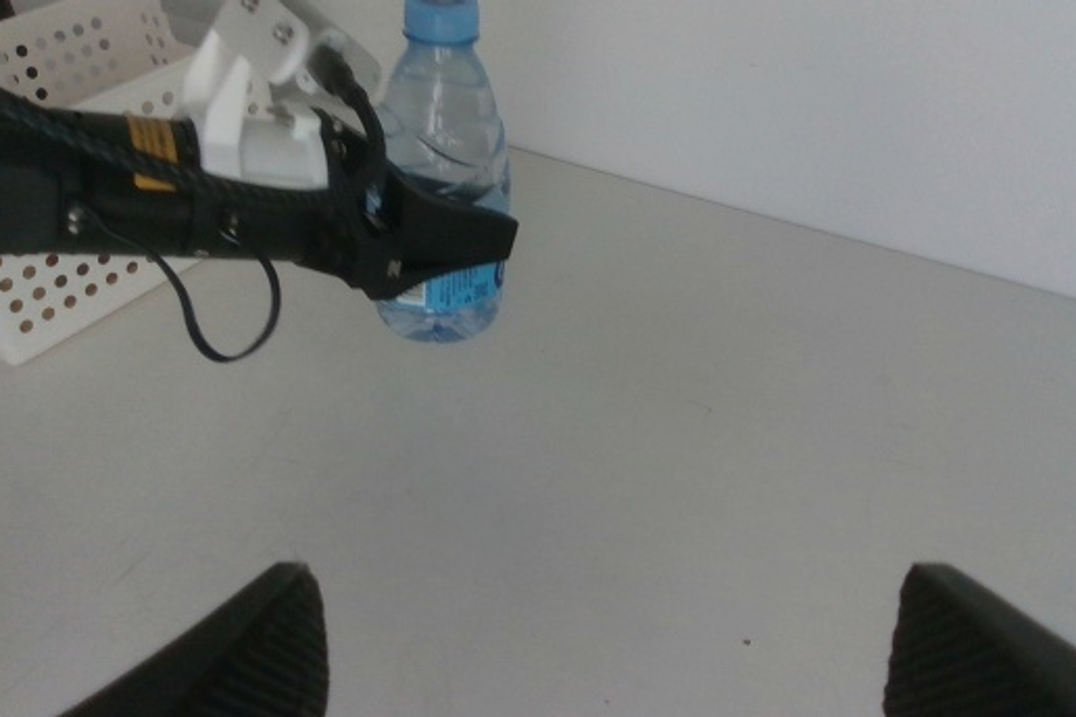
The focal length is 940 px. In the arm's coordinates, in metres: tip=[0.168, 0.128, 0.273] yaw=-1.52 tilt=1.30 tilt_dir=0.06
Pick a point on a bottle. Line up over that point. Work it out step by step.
Bottle: pixel (438, 107)
Spot straight below the gripper: below the image
Offset right in the image ≈ -0.063 m
Offset up in the image ≈ 0.320 m
Image right, in the arm's axes = (cos(yaw), sin(yaw)) = (cos(-1.52), sin(-1.52)) = (0.051, -0.999)
Image up, in the arm's axes = (-sin(yaw), cos(yaw)) = (0.999, 0.051)
Move = offset right * image right + offset up * image up = -0.063 * (0.051, -0.999) + 0.320 * (0.999, 0.051) = (0.316, 0.079) m
New position = tip + move = (0.168, 0.128) + (0.316, 0.079) = (0.484, 0.207) m
Distance to move = sqrt(0.316^2 + 0.079^2) = 0.326 m
Lined up before the move (within 0.02 m)? 0.326 >= 0.02, so no
